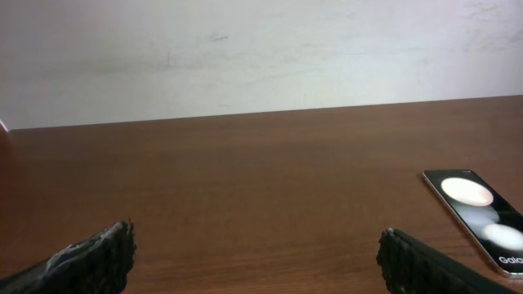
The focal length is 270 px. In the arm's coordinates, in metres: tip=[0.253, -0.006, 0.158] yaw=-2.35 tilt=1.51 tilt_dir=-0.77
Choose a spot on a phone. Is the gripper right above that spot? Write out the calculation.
Phone: at (489, 219)
Spot straight below the gripper: below the image
Error right in the image ≈ 0.256 m
Error up in the image ≈ 0.160 m
Image right, in the arm's axes = (cos(yaw), sin(yaw)) = (cos(-2.35), sin(-2.35)) = (-0.703, -0.711)
Image up, in the arm's axes = (-sin(yaw), cos(yaw)) = (0.711, -0.703)
Move = error right × image right + error up × image up = 0.256 × (-0.703, -0.711) + 0.160 × (0.711, -0.703) = (-0.066, -0.294) m
New position = tip + move = (0.253, -0.006) + (-0.066, -0.294) = (0.187, -0.300) m
Length of the move = √((-0.066)² + (-0.294)²) = 0.301 m
Lined up (within 0.02 m)? 0.301 ≥ 0.02, so no
